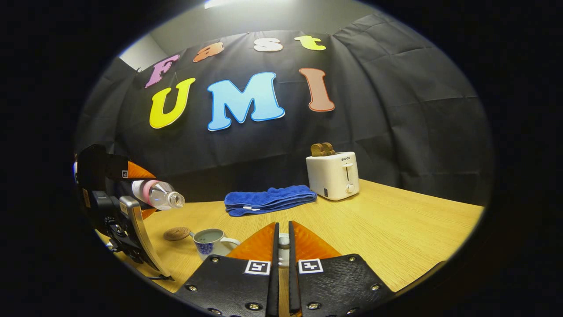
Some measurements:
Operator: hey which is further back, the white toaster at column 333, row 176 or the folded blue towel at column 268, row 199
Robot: The folded blue towel is the more distant one.
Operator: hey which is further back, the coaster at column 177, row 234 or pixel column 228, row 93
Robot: Pixel column 228, row 93 is the more distant one.
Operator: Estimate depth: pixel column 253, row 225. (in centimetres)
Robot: Around 34.0 cm.
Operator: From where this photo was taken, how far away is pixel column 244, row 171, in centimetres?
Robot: Depth: 63.1 cm.
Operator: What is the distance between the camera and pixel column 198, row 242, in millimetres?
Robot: It's about 153 mm away.
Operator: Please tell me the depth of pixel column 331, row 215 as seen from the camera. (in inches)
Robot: Looks like 12.8 in.
